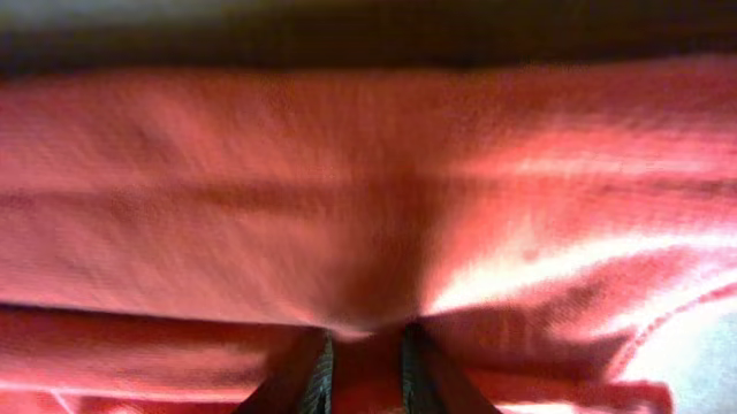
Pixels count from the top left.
1. What's the z-distance of the spot at (358, 199) from the camera?
7.4 centimeters, roughly.
2. What's the depth to the spot at (104, 212)?
7.8 centimeters from the camera.
3. Range to the spot at (286, 300)?
It's 8.7 centimeters away.
4. Any idea how far the spot at (286, 300) is from the spot at (380, 357)?
approx 3.1 centimeters
5. Estimate how far from the lens the spot at (380, 357) is.
Approximately 9.9 centimeters.
6. distance the spot at (358, 199) and the spot at (104, 212)
Roughly 5.4 centimeters in a straight line.
7. Looking at this photo, what's the depth of the spot at (343, 84)?
The depth is 6.5 centimeters.
